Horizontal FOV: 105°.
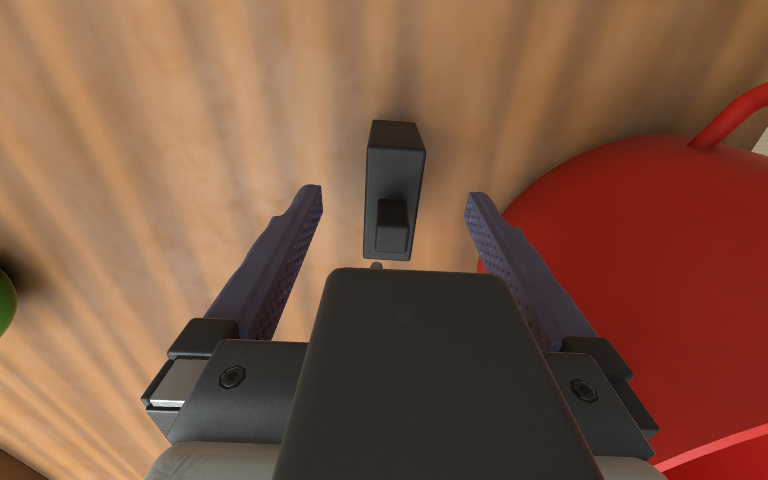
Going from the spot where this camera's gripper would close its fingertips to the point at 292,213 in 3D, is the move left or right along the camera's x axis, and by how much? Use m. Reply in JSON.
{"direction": "left", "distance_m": 0.047}

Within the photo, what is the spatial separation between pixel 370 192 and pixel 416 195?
25 mm

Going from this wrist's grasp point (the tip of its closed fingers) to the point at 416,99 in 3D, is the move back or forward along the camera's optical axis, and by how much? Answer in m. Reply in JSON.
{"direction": "forward", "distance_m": 0.025}

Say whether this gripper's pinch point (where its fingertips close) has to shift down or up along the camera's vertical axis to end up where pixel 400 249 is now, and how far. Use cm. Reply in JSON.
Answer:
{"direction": "down", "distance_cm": 2.6}

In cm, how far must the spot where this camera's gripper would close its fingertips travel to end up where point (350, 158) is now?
6.7

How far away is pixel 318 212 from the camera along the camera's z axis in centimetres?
15.6

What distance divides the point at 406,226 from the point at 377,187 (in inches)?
1.30

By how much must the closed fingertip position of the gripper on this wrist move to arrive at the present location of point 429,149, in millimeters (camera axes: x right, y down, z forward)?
(26, -43, 43)

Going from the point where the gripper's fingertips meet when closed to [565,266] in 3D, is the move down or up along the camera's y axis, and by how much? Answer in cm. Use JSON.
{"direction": "down", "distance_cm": 3.6}

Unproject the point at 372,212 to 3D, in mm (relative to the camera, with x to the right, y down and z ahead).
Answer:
(-6, -15, 164)

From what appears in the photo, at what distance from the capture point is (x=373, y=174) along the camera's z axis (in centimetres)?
15.2

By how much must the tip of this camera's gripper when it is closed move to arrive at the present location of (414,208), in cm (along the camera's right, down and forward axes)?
(1.1, 0.4, -0.4)

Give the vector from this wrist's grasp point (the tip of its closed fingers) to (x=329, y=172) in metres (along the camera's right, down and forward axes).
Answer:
(-0.046, -0.029, 0.052)

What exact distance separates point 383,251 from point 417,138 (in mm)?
67

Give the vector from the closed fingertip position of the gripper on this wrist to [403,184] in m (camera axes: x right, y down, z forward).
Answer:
(0.004, -0.008, -0.012)

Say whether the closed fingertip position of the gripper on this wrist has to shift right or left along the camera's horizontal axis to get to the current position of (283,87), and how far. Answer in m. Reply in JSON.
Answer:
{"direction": "left", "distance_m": 0.070}

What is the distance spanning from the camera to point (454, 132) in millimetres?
203

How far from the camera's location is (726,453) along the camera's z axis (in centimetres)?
21.3

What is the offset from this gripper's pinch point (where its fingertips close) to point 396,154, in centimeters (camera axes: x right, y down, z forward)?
(0.0, -2.1, -2.1)

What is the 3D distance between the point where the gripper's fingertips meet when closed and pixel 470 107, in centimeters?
8.8
